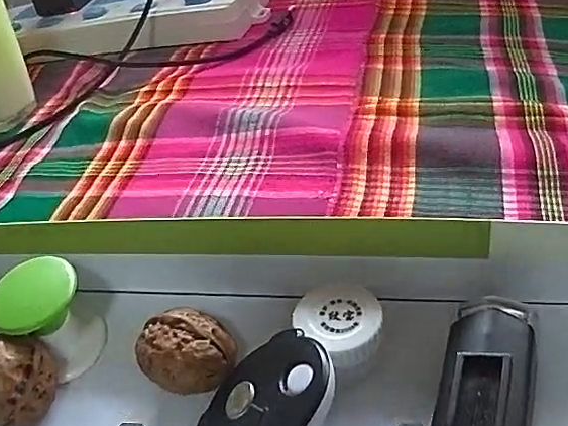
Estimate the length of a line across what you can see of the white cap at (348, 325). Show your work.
Physical size ≈ 2.7 cm
Edges: (313, 289), (375, 354)
Size in the image = √((375 − 313)² + (354 − 289)²) = 90 px
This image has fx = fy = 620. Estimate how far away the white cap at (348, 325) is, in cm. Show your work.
Distance from the camera = focal length × physical size ÷ size in the image = 620 × 2.7 ÷ 90 = 18.6 cm
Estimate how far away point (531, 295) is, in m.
0.18
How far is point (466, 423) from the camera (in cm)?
14.5
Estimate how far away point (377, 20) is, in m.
0.36
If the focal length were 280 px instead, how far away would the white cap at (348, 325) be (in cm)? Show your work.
Distance from the camera = focal length × physical size ÷ size in the image = 280 × 2.7 ÷ 90 = 8.4 cm
